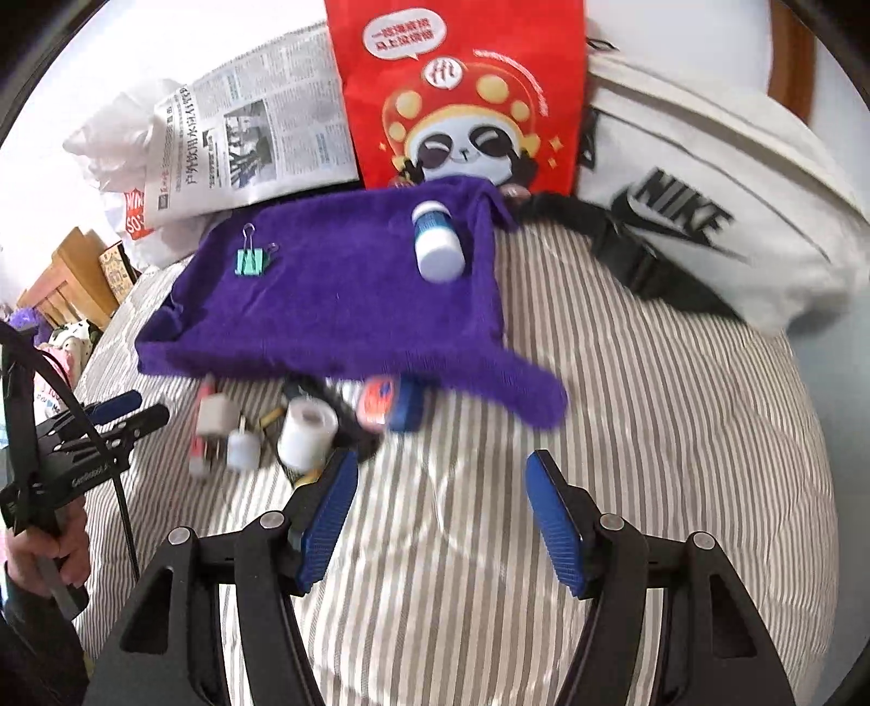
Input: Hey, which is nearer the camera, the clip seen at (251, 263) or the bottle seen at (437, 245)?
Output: That would be the bottle.
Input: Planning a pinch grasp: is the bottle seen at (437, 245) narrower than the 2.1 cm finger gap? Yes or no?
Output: no
